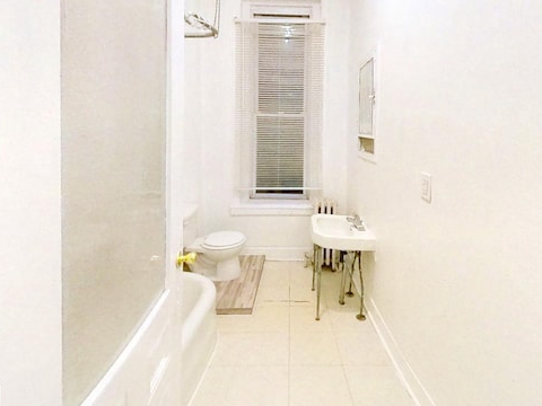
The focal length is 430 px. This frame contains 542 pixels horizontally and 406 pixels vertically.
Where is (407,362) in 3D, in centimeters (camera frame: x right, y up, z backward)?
(73, -85, -224)

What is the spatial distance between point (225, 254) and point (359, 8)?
2513mm

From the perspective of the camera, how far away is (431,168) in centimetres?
188

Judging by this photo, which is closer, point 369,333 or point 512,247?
point 512,247

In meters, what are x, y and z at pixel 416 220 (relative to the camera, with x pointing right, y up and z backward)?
(0.73, -0.09, -2.10)

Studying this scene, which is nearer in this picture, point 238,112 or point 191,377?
point 191,377

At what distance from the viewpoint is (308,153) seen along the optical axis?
463 centimetres

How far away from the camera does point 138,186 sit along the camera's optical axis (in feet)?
3.56

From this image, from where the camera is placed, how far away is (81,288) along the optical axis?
0.80 m

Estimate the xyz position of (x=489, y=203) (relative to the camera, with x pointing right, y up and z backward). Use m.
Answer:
(0.72, 0.00, -1.36)

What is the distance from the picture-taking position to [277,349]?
268cm

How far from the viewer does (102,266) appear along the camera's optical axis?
0.89 meters

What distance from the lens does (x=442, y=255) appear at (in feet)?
5.75

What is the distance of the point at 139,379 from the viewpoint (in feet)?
3.42

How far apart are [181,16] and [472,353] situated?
1.52 metres

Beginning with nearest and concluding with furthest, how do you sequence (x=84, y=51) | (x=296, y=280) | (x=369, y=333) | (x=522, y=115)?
(x=84, y=51) < (x=522, y=115) < (x=369, y=333) < (x=296, y=280)

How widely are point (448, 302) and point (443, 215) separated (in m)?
0.36

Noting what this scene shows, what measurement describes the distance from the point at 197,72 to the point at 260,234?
1797 mm

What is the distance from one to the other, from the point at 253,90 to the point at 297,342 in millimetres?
2835

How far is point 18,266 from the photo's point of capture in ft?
1.84

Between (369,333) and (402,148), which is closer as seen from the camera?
(402,148)

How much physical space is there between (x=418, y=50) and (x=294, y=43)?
104 inches

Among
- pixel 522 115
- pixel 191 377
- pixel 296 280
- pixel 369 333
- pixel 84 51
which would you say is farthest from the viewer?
pixel 296 280
